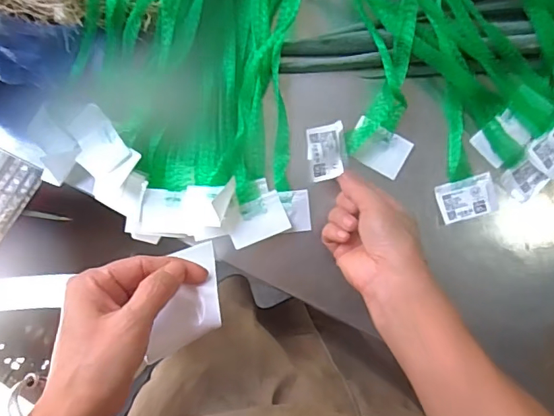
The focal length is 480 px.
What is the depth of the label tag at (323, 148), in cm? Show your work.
Edge pixels: (324, 125), (328, 180)
Actual size ≈ 5.2 cm
Apparent size = √((328 - 324)² + (180 - 125)²) = 55 px
Distance from the camera = focal length × actual size / apparent size = 480 × 5.2 / 55 = 45.4 cm
